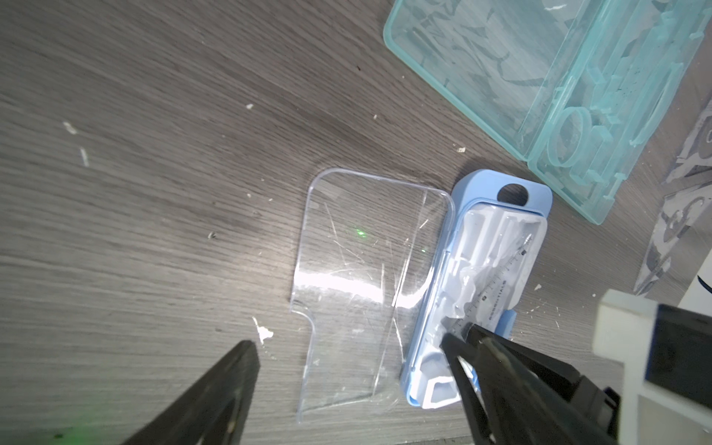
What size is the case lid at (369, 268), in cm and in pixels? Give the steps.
True size ≈ 18.4 cm
Endpoints: (343, 415), (385, 178)
Size in pixels = √((385 − 343)² + (415 − 178)²) = 241 px
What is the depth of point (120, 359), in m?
0.130
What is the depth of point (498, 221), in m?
0.196
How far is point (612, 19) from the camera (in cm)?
20.3
